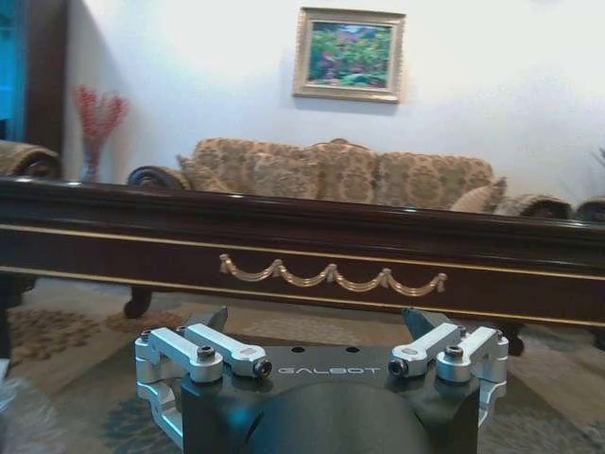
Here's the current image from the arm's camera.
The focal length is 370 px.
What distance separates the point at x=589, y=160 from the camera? The photo places the point at x=589, y=160 at a depth of 2.7 metres.
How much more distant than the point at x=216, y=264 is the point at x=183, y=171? The point at x=183, y=171 sits deeper in the scene than the point at x=216, y=264, by 1.3 metres.
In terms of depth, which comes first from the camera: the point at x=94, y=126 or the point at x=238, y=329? Between the point at x=94, y=126 and the point at x=238, y=329, the lens is nearest to the point at x=238, y=329.
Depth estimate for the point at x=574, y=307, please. The camera's distance to the point at x=574, y=307 comes out to 0.7 metres.
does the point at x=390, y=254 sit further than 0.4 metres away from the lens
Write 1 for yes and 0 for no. 1
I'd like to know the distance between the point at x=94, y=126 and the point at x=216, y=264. The segment joining the point at x=94, y=126 and the point at x=216, y=264 has a length of 2.5 metres.
